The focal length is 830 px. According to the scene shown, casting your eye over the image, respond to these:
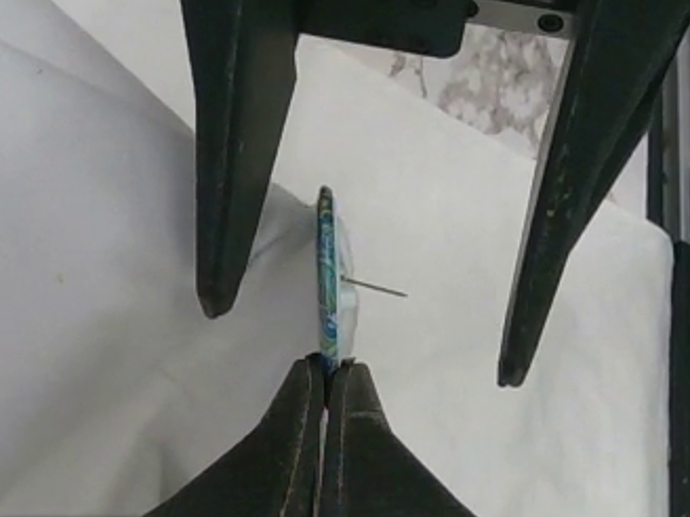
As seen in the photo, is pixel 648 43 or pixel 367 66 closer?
pixel 648 43

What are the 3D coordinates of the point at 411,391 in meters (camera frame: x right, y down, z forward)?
(0.032, 0.064, 0.391)

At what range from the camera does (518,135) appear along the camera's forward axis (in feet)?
1.728

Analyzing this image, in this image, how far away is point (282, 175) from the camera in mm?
411

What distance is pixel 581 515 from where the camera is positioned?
16.25 inches

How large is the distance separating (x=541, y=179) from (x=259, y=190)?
2.31 inches

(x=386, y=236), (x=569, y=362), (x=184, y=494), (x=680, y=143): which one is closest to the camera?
(x=184, y=494)

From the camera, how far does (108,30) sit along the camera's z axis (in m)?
0.394

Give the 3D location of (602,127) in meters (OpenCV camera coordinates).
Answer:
(0.044, -0.022, 0.139)

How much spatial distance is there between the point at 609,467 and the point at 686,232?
0.721 feet

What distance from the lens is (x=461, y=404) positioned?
403 mm

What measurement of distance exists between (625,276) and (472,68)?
0.543ft

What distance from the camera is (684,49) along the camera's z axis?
69.9 cm

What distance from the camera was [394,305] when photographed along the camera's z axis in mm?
410

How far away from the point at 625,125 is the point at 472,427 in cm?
27.8

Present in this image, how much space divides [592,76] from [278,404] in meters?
0.074

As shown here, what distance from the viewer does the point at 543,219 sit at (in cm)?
14.5

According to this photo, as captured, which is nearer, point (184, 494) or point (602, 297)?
point (184, 494)

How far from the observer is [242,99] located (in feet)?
0.487

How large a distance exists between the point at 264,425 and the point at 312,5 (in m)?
0.114

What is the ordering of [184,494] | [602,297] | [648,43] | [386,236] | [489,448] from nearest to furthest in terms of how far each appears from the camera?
[184,494] → [648,43] → [489,448] → [386,236] → [602,297]

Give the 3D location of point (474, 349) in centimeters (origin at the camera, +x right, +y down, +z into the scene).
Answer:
(6.7, 4.7, 42.4)

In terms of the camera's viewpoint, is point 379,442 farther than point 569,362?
No
